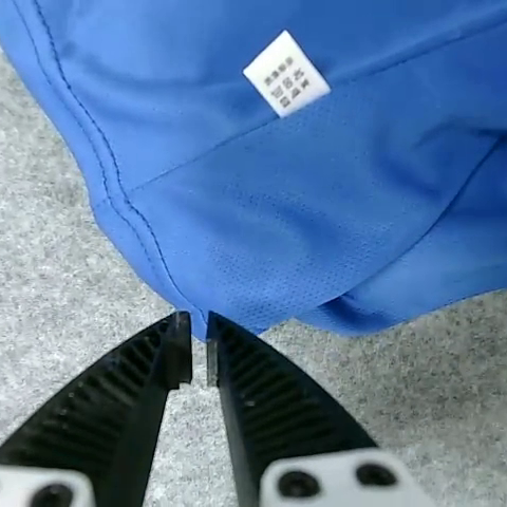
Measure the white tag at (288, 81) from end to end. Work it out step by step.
True size ≈ 2.1 cm
Endpoints: (264, 51), (306, 104)
Apparent size = √((306 − 264)² + (104 − 51)²) = 68 px
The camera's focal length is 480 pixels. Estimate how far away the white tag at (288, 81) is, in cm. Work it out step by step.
Distance = focal length × true size ÷ apparent size = 480 × 2.1 ÷ 68 = 14.8 cm
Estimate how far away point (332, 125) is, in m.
0.15
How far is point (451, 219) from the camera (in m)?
0.16
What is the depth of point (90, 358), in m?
0.19
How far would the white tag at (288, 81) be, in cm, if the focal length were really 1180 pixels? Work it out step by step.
Distance = focal length × true size ÷ apparent size = 1180 × 2.1 ÷ 68 = 36.4 cm
